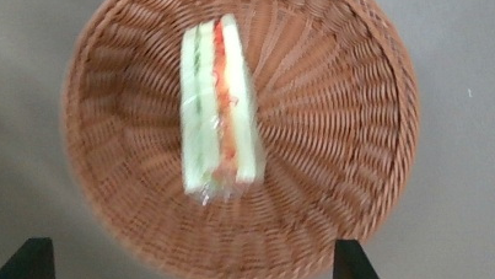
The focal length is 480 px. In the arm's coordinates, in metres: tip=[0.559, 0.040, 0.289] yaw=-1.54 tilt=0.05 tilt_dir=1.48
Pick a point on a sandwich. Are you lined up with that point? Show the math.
Sandwich: at (221, 107)
Where the gripper would land: (227, 125)
Offset right in the image ≈ -0.005 m
Offset up in the image ≈ 0.011 m
Image right, in the arm's axes = (cos(yaw), sin(yaw)) = (cos(-1.54), sin(-1.54)) = (0.031, -1.000)
Image up, in the arm's axes = (-sin(yaw), cos(yaw)) = (1.000, 0.031)
Move = offset right × image right + offset up × image up = -0.005 × (0.031, -1.000) + 0.011 × (1.000, 0.031) = (0.011, 0.005) m
New position = tip + move = (0.559, 0.040) + (0.011, 0.005) = (0.570, 0.045) m
Distance to move = √(0.011² + 0.005²) = 0.012 m
Lined up (within 0.02 m)? 0.012 < 0.02, so yes
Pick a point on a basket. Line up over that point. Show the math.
Basket: at (366, 160)
Where the gripper would land: (227, 125)
Offset right in the image ≈ 0.118 m
Offset up in the image ≈ -0.048 m
Image right, in the arm's axes = (cos(yaw), sin(yaw)) = (cos(-1.54), sin(-1.54)) = (0.031, -1.000)
Image up, in the arm's axes = (-sin(yaw), cos(yaw)) = (1.000, 0.031)
Move = offset right × image right + offset up × image up = 0.118 × (0.031, -1.000) + (-0.048) × (1.000, 0.031) = (-0.044, -0.119) m
New position = tip + move = (0.559, 0.040) + (-0.044, -0.119) = (0.515, -0.079) m
Distance to move = √((-0.044)² + (-0.119)²) = 0.127 m
Already lined up (within 0.02 m)? 0.127 ≥ 0.02, so no
